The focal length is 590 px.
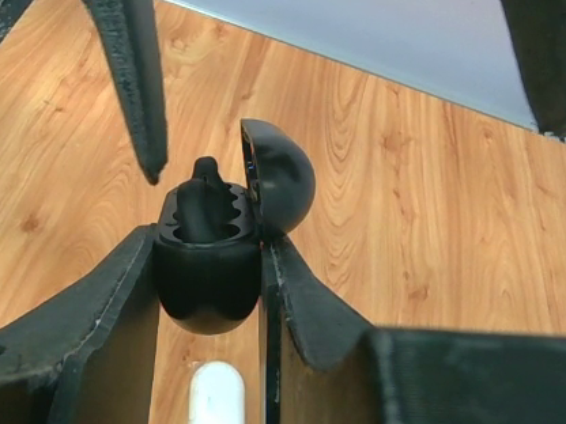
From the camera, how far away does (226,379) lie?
0.43 metres

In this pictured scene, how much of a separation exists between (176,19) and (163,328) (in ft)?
1.26

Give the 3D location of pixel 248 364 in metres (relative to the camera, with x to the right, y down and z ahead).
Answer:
(-0.028, 0.120, 0.467)

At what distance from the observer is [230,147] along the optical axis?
587 millimetres

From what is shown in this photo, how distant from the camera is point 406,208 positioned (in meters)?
0.62

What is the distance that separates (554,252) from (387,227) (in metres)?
0.20

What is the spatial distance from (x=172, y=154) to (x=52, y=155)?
0.367 ft

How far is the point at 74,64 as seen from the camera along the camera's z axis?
580mm

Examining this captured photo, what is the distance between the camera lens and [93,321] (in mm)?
86

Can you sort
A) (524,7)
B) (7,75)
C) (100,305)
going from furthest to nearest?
(7,75) → (524,7) → (100,305)

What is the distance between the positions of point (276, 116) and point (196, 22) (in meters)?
0.16

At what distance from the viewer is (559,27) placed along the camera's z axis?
0.402 ft

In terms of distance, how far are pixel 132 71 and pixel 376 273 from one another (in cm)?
46.8

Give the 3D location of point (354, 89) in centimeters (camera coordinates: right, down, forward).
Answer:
(8.4, -14.8, 70.2)

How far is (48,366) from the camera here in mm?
64

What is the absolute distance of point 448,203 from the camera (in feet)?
2.11

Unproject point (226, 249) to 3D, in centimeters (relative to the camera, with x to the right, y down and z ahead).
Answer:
(-1.2, 0.8, 11.9)

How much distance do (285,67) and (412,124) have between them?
0.540 feet

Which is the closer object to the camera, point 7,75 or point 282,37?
point 7,75

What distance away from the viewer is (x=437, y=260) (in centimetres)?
59.3

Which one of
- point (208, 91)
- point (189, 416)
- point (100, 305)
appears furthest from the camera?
point (208, 91)

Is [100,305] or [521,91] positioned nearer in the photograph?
[100,305]

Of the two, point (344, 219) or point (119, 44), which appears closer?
point (119, 44)
